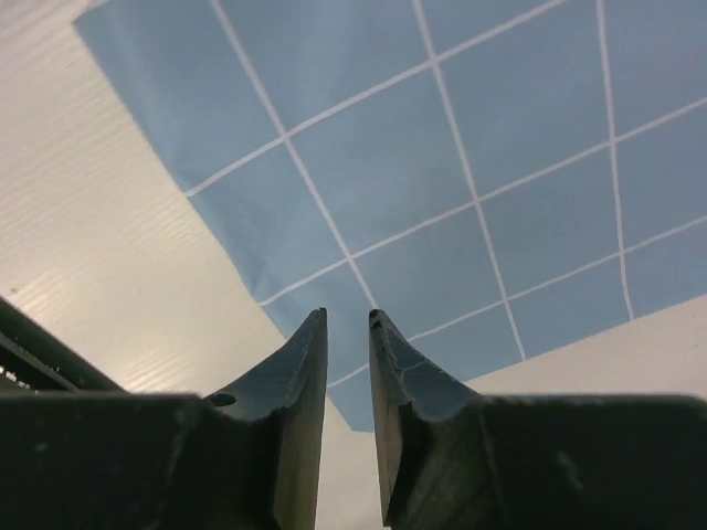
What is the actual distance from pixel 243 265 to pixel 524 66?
0.608ft

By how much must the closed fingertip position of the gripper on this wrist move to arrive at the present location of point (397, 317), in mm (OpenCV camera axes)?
(31, 18, 143)

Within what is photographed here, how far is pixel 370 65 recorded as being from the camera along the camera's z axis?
20.5 centimetres

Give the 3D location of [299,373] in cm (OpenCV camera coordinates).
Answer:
(-1.1, 2.2, 8.9)

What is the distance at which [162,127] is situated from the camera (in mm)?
208

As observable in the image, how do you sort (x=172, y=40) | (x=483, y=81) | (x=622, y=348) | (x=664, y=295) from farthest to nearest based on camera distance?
(x=622, y=348)
(x=664, y=295)
(x=483, y=81)
(x=172, y=40)

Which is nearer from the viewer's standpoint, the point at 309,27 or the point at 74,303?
the point at 309,27

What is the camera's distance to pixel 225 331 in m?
0.282

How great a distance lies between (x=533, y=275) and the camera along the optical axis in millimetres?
287

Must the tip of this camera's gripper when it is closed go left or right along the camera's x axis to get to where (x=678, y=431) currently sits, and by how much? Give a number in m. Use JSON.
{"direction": "right", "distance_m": 0.027}

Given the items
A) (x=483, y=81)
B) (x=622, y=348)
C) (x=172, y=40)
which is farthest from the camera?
(x=622, y=348)

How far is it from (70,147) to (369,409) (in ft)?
0.864

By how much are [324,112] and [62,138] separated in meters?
0.128

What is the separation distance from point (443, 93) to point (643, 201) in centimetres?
15.2

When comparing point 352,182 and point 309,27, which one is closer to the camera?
point 309,27

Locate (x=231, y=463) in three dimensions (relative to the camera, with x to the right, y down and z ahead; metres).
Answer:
(-0.012, 0.019, 0.041)

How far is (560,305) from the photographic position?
305mm

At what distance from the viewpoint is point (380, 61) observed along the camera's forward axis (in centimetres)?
20.4

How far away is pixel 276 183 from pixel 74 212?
109 millimetres

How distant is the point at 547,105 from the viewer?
0.741ft

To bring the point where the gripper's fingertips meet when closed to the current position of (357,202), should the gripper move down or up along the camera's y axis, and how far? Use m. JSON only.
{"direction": "up", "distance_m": 0.053}

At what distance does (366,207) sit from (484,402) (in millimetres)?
215

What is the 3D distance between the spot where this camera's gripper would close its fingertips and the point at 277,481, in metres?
0.092

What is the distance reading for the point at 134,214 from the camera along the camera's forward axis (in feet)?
0.761

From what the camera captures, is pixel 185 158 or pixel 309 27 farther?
pixel 185 158

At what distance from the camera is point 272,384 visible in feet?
0.272

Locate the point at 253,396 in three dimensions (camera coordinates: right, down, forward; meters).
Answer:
(-0.018, 0.023, 0.076)
